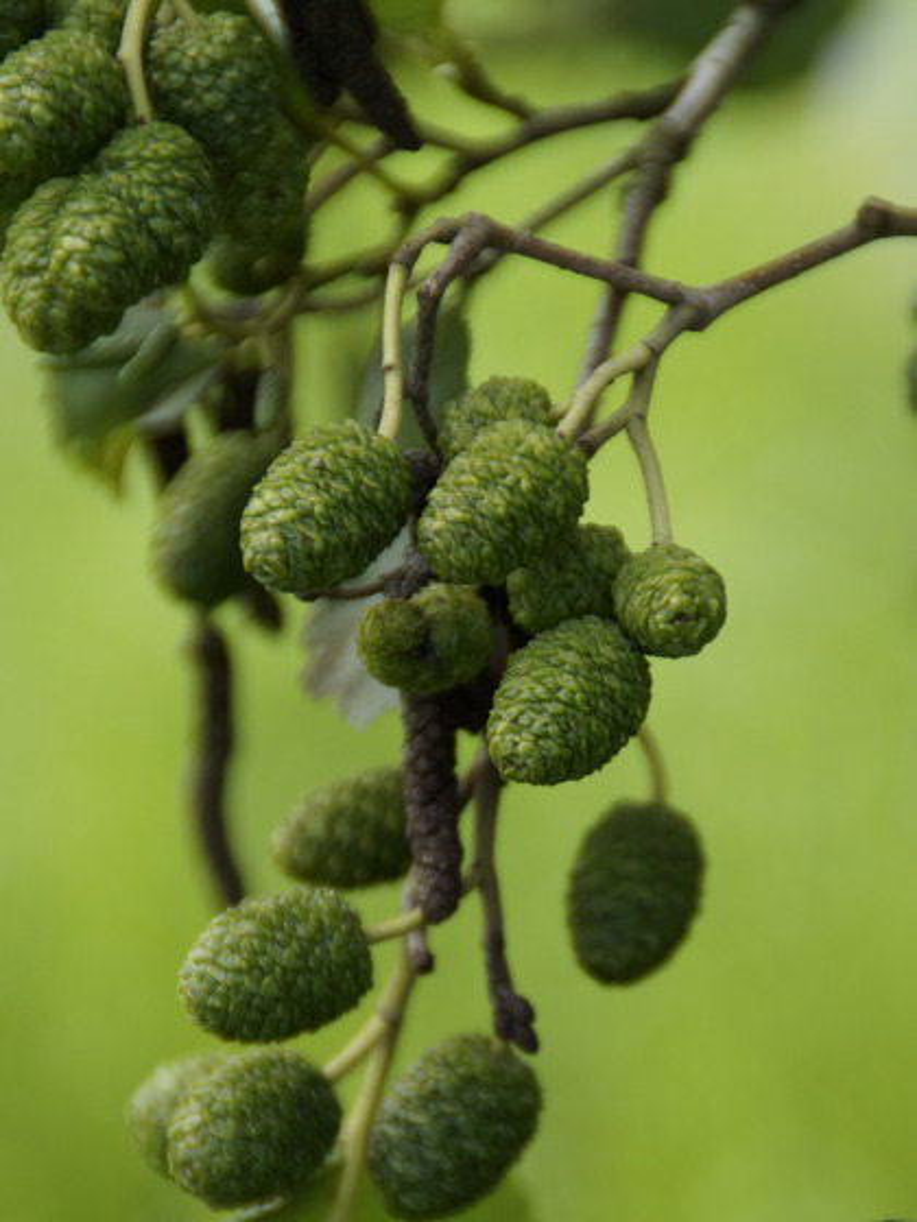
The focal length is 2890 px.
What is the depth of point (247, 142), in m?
0.240
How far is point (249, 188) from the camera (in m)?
0.246
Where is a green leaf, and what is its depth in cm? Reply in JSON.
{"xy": [341, 649], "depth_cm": 27.5}
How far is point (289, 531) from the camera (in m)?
0.215
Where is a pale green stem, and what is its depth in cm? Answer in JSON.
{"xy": [394, 352], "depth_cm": 22.6}
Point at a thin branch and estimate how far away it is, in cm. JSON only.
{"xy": [494, 924], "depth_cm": 24.8}
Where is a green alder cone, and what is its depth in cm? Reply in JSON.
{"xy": [278, 965], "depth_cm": 23.1}
